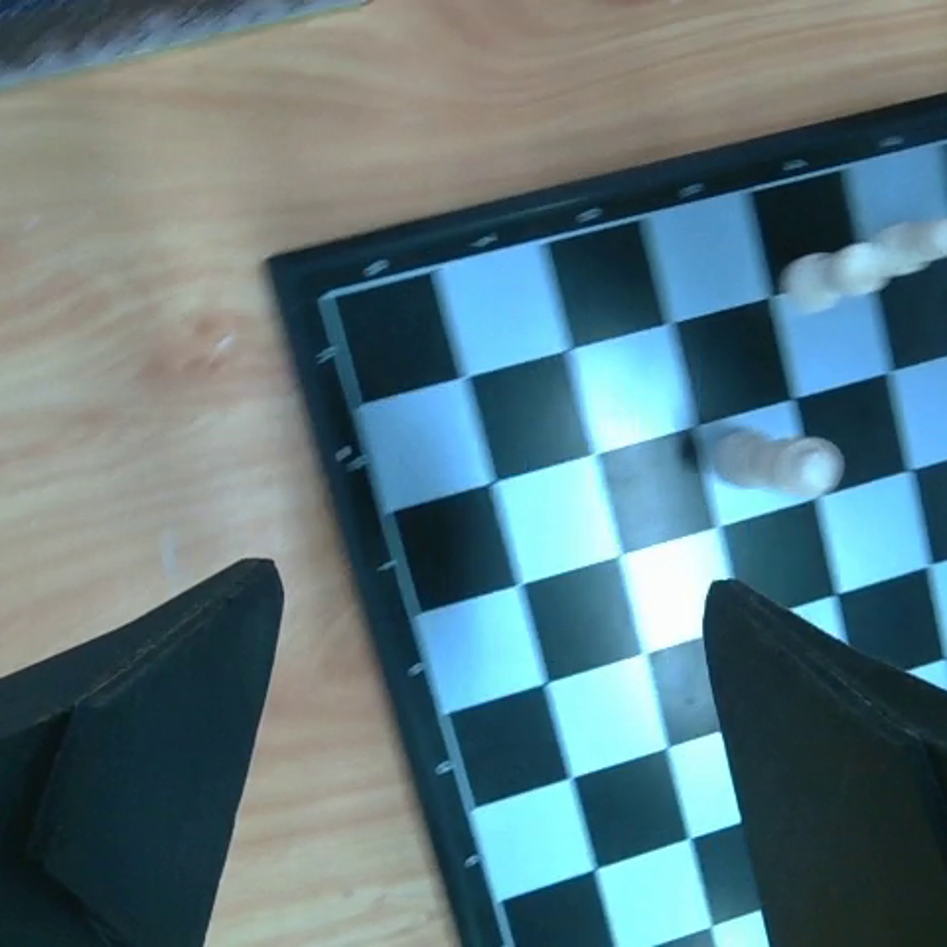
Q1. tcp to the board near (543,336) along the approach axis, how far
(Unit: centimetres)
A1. Close to 11.0 centimetres.

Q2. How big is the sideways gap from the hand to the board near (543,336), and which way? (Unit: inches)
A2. For the board near (543,336): 0.5 inches right.

